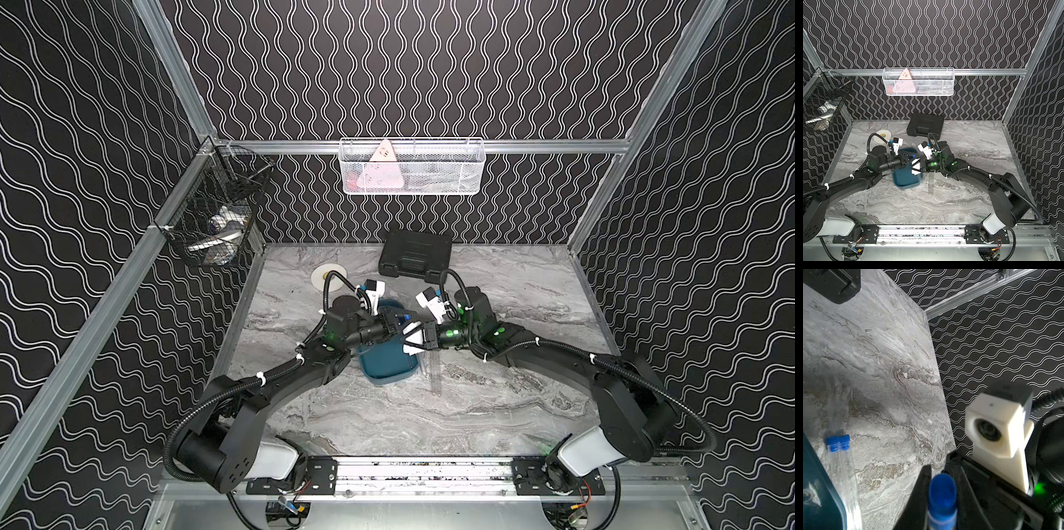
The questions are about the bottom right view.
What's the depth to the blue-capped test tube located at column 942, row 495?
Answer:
Approximately 7.1 centimetres.
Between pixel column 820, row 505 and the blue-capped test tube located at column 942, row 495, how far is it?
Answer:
Somewhere around 16.8 centimetres.
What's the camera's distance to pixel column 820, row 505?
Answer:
I'd estimate 16.8 centimetres.
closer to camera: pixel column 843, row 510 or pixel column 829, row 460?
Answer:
Pixel column 843, row 510 is the nearer one.
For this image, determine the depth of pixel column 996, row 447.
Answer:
Somewhere near 10.3 centimetres.
